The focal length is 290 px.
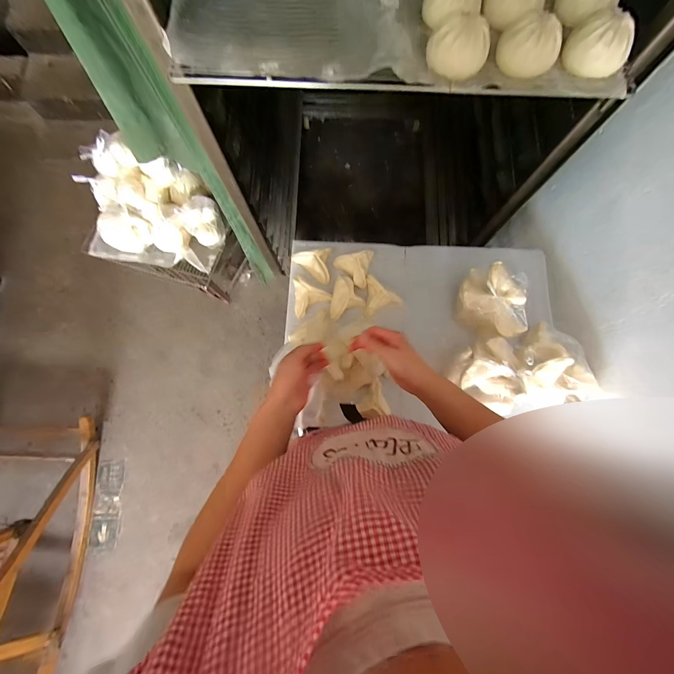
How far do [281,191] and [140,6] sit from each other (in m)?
0.777

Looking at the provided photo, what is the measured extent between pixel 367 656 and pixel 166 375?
1.506 metres

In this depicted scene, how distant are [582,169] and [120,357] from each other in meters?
1.849

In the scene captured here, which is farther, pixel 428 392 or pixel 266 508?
pixel 428 392

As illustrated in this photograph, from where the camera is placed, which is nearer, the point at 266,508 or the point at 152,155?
the point at 266,508

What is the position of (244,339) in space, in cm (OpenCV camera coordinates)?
(-45.4, 1.5, 142.3)

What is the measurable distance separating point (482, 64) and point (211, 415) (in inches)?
56.88

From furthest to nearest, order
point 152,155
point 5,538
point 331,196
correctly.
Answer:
point 331,196
point 5,538
point 152,155

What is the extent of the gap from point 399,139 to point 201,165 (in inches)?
49.96

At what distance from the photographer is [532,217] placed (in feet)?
2.789

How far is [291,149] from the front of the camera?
1.296 m

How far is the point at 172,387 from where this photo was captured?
4.508 ft

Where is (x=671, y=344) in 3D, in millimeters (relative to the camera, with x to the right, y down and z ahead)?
(609, 13, 529)

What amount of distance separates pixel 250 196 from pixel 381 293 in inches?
19.26

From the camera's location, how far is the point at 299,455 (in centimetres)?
29.1

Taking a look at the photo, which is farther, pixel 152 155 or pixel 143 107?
pixel 152 155

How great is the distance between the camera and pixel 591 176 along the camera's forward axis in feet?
2.244

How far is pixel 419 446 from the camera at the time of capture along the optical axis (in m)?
0.274

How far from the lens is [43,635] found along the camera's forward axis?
3.586 feet

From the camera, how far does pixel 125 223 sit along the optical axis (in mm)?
1012

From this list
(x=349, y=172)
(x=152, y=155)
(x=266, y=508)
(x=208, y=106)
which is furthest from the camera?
(x=349, y=172)

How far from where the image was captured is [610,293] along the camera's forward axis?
639mm

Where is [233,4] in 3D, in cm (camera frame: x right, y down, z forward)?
(-17.2, -55.3, 48.3)
